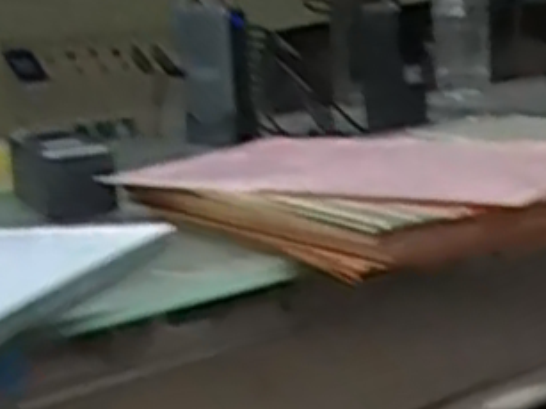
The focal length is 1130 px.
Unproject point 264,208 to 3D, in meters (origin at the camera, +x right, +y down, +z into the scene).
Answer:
(-0.005, 0.003, 0.669)

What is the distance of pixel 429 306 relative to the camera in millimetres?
743

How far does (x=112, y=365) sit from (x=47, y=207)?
259 mm

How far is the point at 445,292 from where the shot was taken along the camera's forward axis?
754mm

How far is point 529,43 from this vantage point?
1465mm

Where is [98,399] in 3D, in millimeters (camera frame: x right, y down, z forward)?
(-90, 101, 588)

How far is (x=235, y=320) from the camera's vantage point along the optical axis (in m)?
0.633

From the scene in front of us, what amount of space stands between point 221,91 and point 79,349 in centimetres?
57.4

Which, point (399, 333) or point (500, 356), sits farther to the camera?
point (500, 356)

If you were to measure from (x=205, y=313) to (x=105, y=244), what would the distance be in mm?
85

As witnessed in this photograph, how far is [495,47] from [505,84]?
0.067 metres

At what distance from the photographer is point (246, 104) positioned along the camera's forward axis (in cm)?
113.5

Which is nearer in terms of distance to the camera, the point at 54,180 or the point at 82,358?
the point at 82,358

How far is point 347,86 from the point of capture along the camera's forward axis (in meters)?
1.401

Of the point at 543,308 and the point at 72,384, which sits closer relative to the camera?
the point at 72,384

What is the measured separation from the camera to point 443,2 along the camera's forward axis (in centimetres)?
140.5

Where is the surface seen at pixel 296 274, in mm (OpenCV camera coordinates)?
(13, 41, 654)

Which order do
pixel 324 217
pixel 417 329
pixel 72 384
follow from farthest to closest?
pixel 417 329
pixel 324 217
pixel 72 384

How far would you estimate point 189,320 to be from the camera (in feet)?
2.025

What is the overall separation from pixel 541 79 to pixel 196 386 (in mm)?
1020

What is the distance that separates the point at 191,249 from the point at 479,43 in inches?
33.64

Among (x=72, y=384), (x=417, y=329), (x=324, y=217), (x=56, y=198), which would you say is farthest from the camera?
(x=56, y=198)

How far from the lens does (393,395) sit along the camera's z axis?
736 mm
